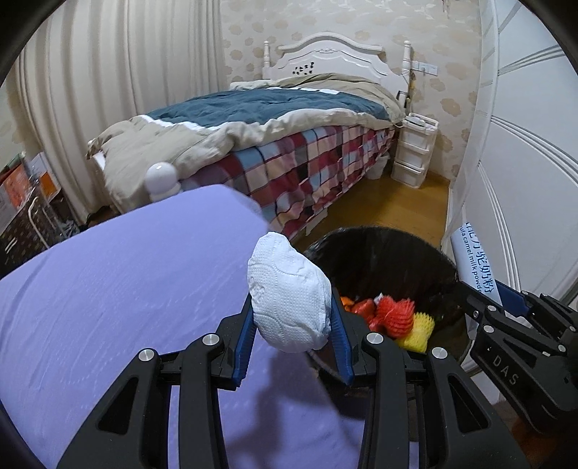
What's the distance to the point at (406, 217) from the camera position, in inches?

51 inches.

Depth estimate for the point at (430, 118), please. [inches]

55 inches.

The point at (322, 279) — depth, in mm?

105 millimeters.

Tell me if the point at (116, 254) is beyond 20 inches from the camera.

No.

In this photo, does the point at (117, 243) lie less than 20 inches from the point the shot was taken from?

Yes.

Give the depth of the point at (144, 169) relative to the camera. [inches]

14 inches.

